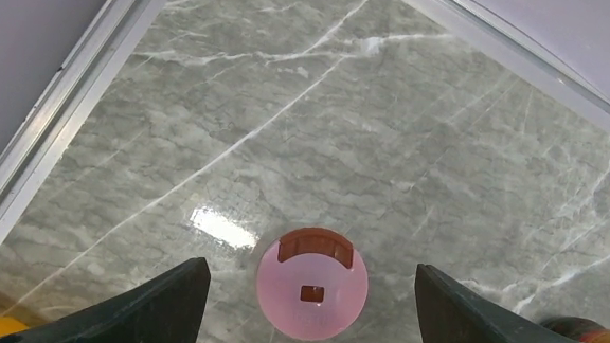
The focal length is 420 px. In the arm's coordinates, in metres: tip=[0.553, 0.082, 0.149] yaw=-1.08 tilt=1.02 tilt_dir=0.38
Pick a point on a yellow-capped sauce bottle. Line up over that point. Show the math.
Yellow-capped sauce bottle: pixel (585, 330)
Going straight down, the gripper lands at: (304, 271)
Error right in the picture ≈ 0.194 m
Error up in the picture ≈ -0.036 m
Picture right, in the arm's axes = (cos(yaw), sin(yaw)) = (cos(-1.08), sin(-1.08)) = (0.471, -0.882)
Picture up, in the arm's axes = (-sin(yaw), cos(yaw)) = (0.882, 0.471)
Move = error right × picture right + error up × picture up = 0.194 × (0.471, -0.882) + (-0.036) × (0.882, 0.471) = (0.060, -0.188) m
Target = tip + move = (0.553, 0.082) + (0.060, -0.188) = (0.613, -0.106) m
Distance to move = √(0.060² + (-0.188)²) = 0.197 m
Already lined up (within 0.02 m)? 0.197 ≥ 0.02, so no
